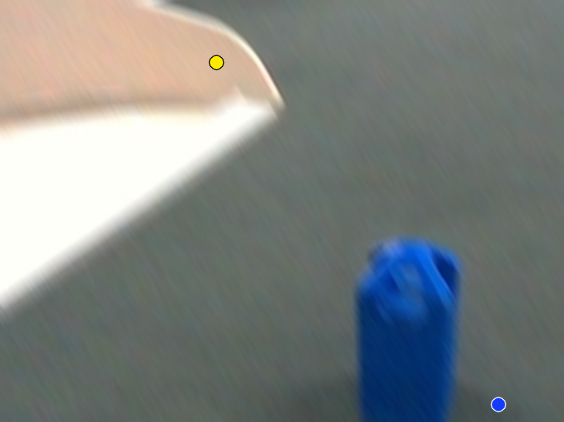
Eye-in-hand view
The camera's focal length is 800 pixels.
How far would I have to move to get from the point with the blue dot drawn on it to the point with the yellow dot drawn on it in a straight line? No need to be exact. about 227mm
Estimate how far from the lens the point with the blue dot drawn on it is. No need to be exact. about 413mm
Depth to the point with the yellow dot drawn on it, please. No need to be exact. about 367mm
